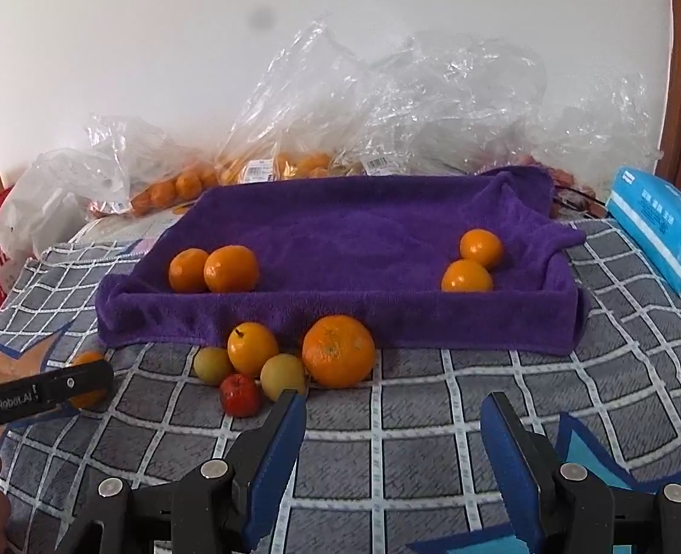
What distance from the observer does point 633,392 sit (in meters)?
0.156

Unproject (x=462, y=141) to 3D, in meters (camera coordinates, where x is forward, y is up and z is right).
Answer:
(0.379, 0.155, 0.132)

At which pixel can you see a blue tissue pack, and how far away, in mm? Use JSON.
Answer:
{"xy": [673, 235], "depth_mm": 222}

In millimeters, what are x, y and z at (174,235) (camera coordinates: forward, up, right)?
(324, 40, -158)

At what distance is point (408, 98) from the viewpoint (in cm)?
38.2

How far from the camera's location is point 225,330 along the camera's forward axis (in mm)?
232

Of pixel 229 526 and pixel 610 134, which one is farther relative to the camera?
pixel 610 134

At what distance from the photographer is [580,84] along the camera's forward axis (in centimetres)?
41.5

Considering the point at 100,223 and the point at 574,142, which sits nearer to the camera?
the point at 574,142

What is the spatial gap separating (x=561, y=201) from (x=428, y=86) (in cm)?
19.6

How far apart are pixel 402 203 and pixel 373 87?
6.93 inches

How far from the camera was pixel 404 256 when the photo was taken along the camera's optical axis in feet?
0.994

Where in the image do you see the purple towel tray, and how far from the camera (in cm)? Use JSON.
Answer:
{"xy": [345, 240], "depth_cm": 33.5}

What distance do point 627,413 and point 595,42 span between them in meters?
0.535

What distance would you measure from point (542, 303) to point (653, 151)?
37.2 centimetres

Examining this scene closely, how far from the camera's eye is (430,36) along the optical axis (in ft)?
1.401

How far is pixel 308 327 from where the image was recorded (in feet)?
0.735

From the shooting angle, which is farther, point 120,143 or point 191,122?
point 191,122

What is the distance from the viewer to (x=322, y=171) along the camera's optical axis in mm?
454
